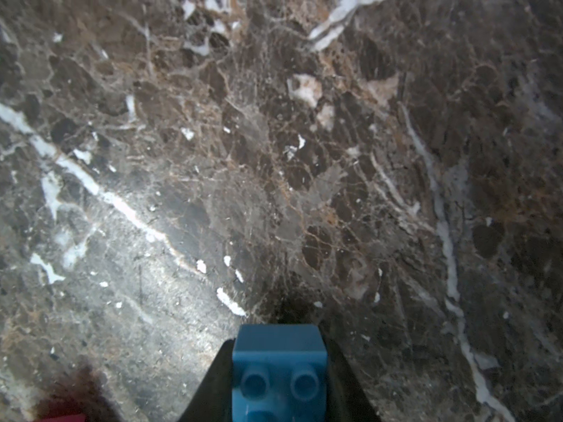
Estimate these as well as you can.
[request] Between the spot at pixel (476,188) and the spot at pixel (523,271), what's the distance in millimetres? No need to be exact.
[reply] 47 millimeters
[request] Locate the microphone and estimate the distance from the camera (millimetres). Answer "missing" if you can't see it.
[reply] missing
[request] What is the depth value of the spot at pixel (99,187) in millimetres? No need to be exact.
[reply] 112 millimeters
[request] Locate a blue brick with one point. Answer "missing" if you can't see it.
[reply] (279,364)
